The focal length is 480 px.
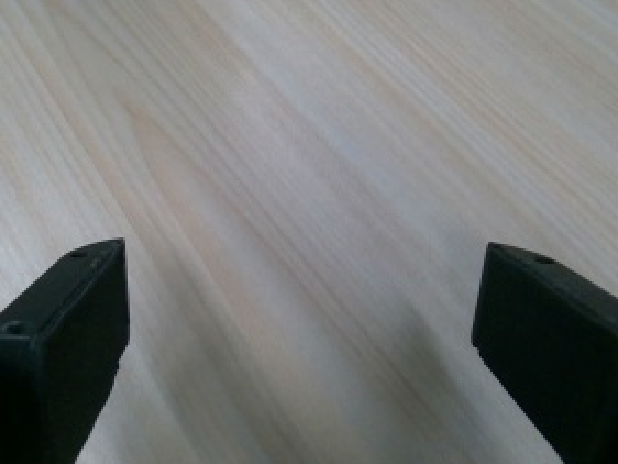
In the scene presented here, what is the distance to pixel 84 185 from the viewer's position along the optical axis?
12.9 cm

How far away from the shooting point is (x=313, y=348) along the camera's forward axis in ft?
0.394

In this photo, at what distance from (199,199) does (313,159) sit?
0.034 metres

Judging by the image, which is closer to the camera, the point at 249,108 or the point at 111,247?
the point at 111,247

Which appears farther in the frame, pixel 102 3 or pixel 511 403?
pixel 102 3

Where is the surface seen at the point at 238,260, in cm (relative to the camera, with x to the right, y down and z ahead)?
(-1.9, 0.8, 12.6)

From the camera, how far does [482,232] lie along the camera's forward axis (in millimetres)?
135

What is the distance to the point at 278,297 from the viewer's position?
124 millimetres

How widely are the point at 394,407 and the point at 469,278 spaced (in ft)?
0.128

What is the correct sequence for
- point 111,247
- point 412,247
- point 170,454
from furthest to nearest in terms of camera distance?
point 412,247
point 170,454
point 111,247

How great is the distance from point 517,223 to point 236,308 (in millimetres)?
79

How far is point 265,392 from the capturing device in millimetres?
115

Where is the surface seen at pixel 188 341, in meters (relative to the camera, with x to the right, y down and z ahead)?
(-0.031, 0.028, 0.118)

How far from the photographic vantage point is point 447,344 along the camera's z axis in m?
0.123

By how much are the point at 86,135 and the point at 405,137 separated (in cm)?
9.3

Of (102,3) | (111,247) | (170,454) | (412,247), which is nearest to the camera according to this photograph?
(111,247)

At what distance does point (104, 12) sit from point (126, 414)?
0.412ft

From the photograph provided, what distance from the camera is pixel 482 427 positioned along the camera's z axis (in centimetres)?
11.7

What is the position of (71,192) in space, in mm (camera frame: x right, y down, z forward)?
(-67, -11, 128)

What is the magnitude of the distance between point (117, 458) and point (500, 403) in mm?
91

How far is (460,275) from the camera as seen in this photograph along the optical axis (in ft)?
0.426

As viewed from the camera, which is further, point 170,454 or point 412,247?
point 412,247

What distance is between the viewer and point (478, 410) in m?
0.118
